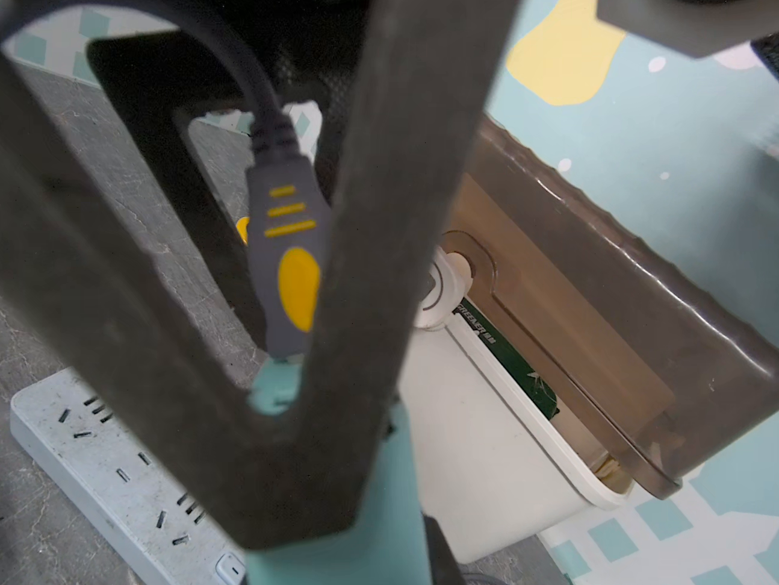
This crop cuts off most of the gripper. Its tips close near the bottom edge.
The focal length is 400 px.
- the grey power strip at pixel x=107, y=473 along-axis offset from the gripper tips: 8.5 cm
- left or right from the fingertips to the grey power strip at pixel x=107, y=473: left
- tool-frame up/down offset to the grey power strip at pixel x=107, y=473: 6.0 cm down
